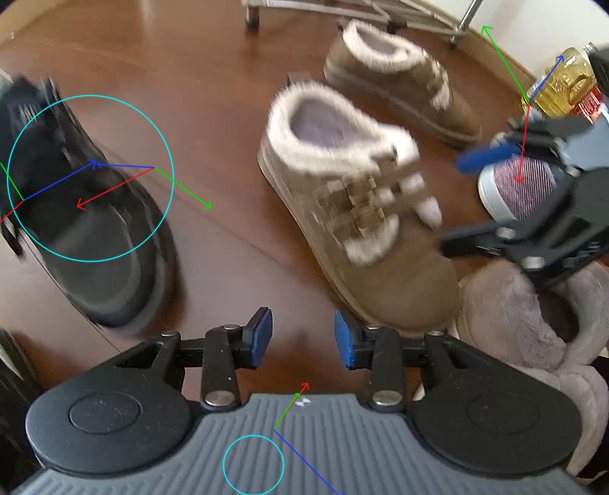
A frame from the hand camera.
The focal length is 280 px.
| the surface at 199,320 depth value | 19 centimeters |
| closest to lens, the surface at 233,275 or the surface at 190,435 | The surface at 190,435 |
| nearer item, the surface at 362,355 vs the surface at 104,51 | The surface at 362,355 |
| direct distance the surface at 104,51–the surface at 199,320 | 45 centimeters |
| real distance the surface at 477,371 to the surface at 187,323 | 18 centimeters |
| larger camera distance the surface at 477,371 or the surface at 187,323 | The surface at 187,323 |
